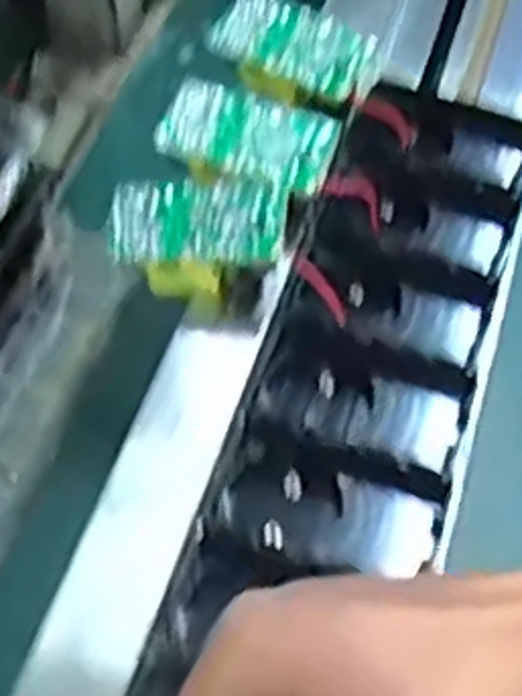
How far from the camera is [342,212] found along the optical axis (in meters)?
0.423

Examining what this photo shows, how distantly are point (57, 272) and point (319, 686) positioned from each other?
1.002 feet

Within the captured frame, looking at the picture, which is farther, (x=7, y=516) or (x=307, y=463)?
(x=7, y=516)

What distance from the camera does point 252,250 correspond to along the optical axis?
0.396 meters

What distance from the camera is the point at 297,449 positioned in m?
0.376

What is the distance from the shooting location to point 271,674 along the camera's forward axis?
8.32 inches

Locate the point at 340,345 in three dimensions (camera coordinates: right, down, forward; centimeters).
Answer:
(2.7, -0.1, 39.7)

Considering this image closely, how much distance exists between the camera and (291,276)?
15.97 inches

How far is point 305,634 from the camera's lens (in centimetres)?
21.1

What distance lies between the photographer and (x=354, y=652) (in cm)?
20.9

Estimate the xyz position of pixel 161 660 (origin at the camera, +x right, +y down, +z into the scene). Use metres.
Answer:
(-0.029, 0.090, 0.332)

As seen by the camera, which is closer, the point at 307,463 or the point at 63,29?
the point at 307,463

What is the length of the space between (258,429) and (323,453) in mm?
23

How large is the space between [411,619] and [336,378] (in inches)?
7.71

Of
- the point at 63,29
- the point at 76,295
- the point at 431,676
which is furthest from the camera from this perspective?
the point at 63,29

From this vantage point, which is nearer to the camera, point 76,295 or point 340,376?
point 340,376

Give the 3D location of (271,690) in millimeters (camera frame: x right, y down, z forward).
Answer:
(2, 63, 212)

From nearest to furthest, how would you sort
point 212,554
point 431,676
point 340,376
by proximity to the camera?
1. point 431,676
2. point 212,554
3. point 340,376

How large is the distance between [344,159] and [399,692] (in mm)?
271

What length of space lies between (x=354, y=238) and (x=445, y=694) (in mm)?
240

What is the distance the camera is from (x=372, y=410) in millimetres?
406

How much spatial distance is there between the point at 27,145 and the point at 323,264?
13.0cm

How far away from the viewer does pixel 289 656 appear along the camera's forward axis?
211 millimetres
